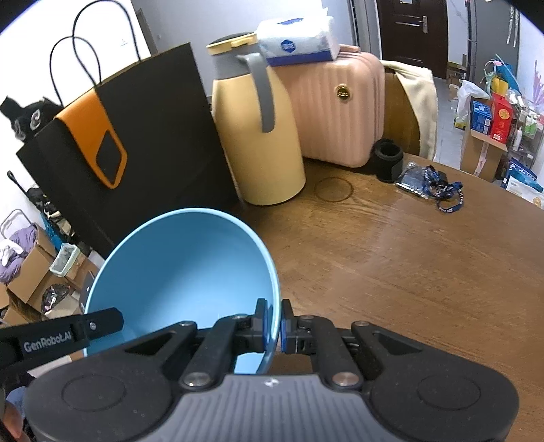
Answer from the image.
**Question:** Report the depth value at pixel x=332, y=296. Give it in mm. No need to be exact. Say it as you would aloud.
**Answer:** Three hundred forty-nine millimetres.

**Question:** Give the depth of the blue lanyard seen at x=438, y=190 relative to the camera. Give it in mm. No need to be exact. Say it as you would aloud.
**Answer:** Four hundred sixteen millimetres.

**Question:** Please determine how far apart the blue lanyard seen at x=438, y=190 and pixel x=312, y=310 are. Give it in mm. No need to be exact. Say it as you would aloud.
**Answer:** Three hundred forty-nine millimetres.

